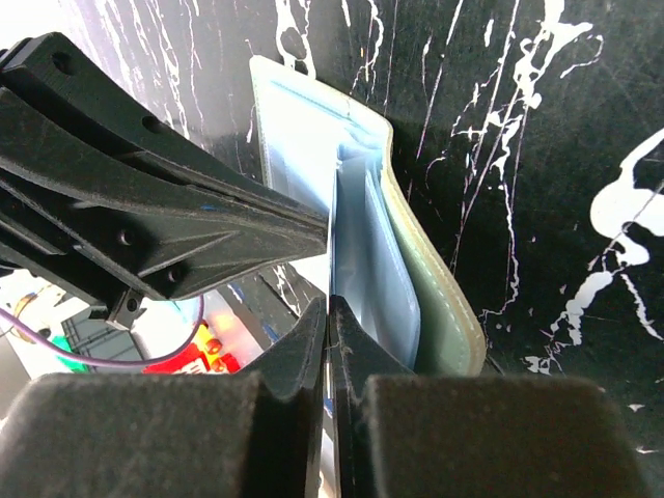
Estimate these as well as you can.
* **the spot at pixel x=102, y=274 distance to camera:** 18 cm.
* **camera depth of the spot at pixel x=190, y=427:** 3 cm.
* **estimated depth of the spot at pixel x=291, y=203:** 16 cm.
* **depth to the spot at pixel x=605, y=202:** 9 cm.
* **the spot at pixel x=293, y=243 observed depth:** 16 cm.
